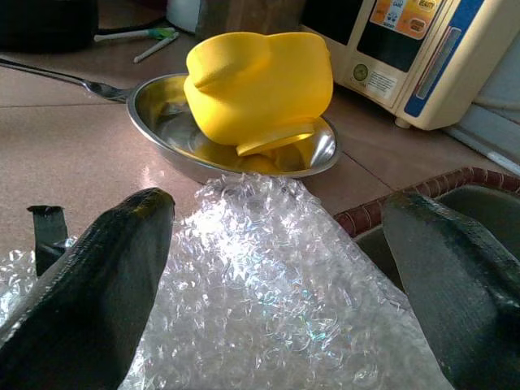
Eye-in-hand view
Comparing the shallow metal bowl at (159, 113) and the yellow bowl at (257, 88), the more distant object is the shallow metal bowl.
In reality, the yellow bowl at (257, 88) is 99 millimetres wide.
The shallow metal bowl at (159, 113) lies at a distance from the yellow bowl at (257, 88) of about 96 millimetres.
